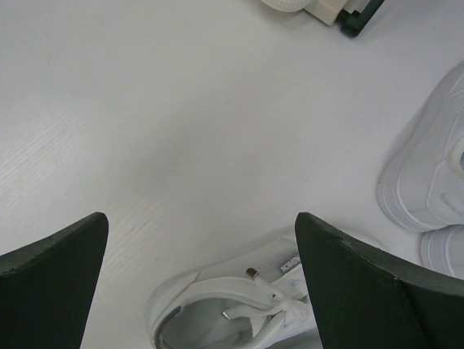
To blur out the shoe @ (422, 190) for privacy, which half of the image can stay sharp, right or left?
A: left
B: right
A
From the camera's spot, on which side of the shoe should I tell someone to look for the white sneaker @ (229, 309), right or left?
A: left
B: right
A
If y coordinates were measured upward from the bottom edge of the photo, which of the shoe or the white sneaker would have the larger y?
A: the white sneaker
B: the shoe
B
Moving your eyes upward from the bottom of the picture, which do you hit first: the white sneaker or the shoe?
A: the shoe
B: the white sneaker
B
